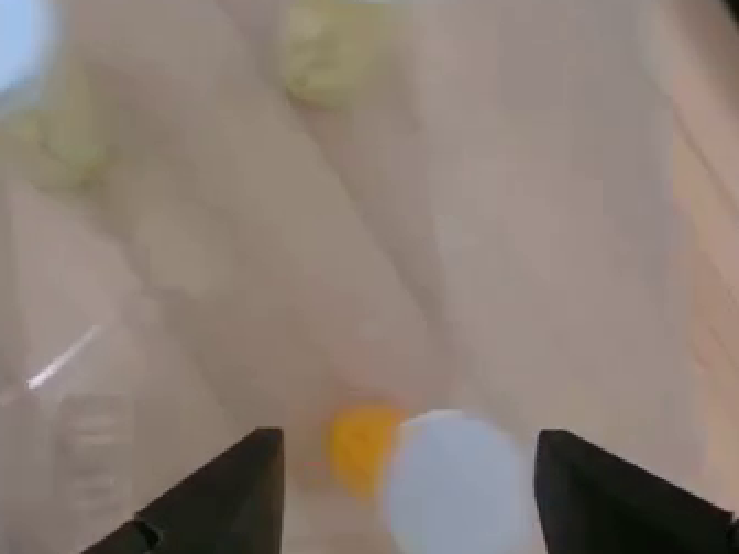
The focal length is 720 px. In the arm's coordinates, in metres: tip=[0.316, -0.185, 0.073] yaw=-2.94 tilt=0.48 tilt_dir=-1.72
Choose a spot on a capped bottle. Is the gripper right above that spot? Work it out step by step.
Capped bottle: pixel (427, 482)
Going straight down, the gripper lands at: (352, 433)
Gap right in the picture: about 0.001 m
Gap up in the picture: about -0.004 m
Picture right, in the arm's axes = (cos(yaw), sin(yaw)) = (cos(-2.94), sin(-2.94)) = (-0.980, -0.200)
Picture up, in the arm's axes = (-sin(yaw), cos(yaw)) = (0.200, -0.980)
Move = gap right * picture right + gap up * picture up = 0.001 * (-0.980, -0.200) + (-0.004) * (0.200, -0.980) = (-0.002, 0.004) m
Target = tip + move = (0.316, -0.185) + (-0.002, 0.004) = (0.314, -0.181) m
Length of the move = sqrt((-0.002)^2 + 0.004^2) = 0.004 m
Lined up (within 0.02 m)? 0.004 < 0.02, so yes
